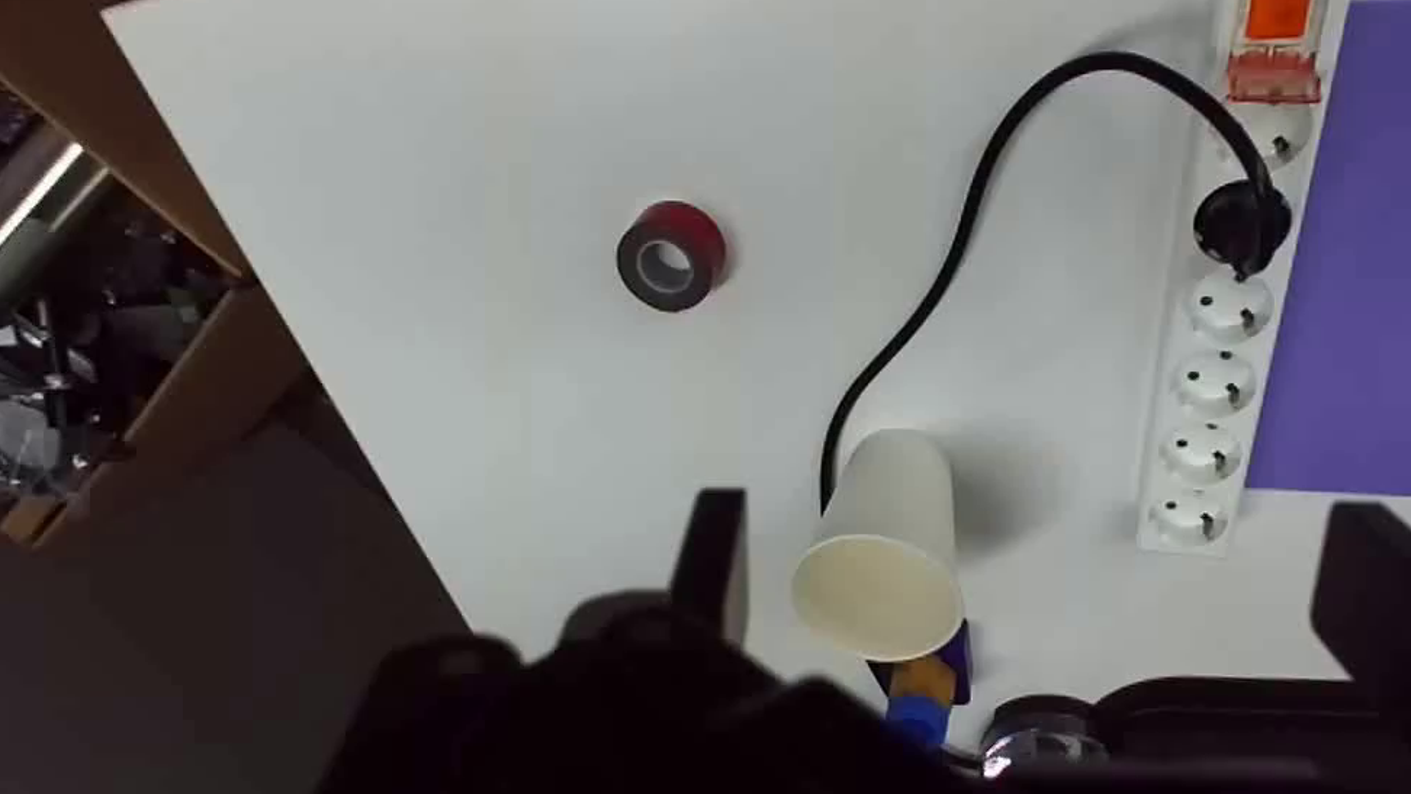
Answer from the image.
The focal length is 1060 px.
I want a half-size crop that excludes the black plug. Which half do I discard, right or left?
Right.
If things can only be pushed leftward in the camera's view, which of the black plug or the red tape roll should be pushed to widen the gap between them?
The red tape roll.
